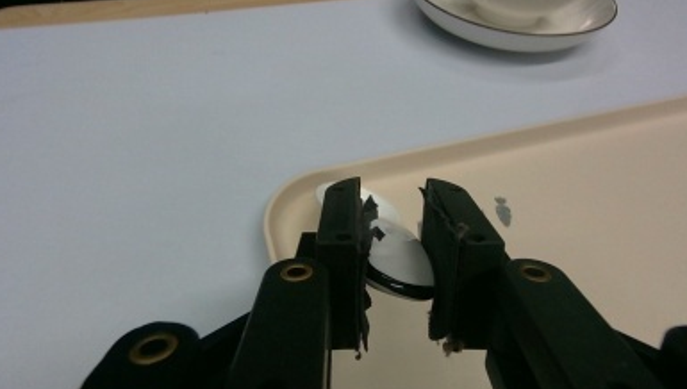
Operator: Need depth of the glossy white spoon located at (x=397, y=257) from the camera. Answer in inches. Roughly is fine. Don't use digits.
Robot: Four inches.
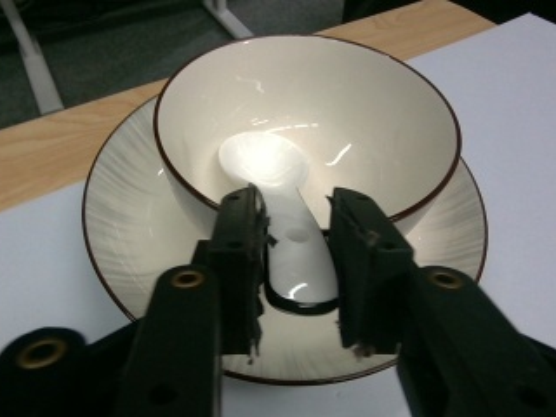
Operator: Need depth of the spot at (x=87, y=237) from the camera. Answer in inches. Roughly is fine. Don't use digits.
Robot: Six inches.
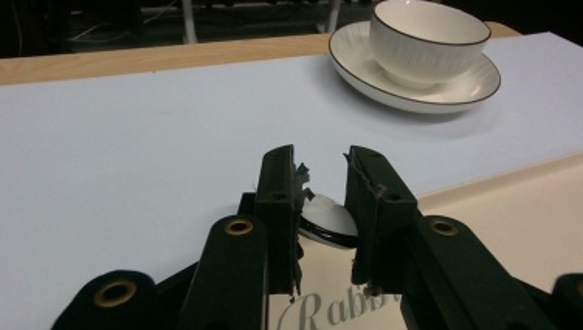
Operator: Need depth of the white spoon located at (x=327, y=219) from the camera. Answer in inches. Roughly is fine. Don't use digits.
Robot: Four inches.
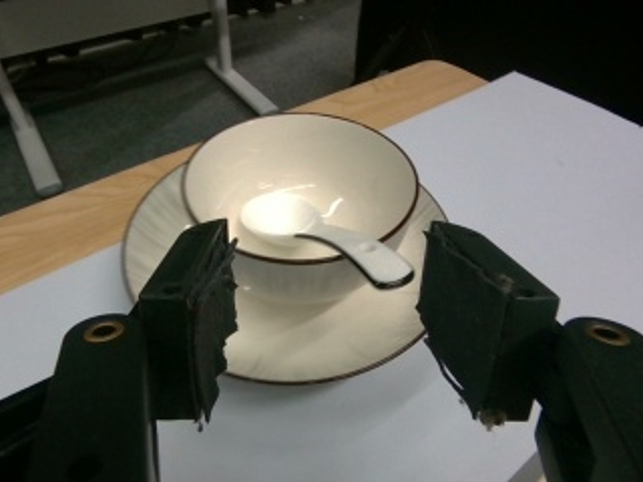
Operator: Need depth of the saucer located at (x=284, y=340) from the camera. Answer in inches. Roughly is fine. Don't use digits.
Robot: Nine inches.
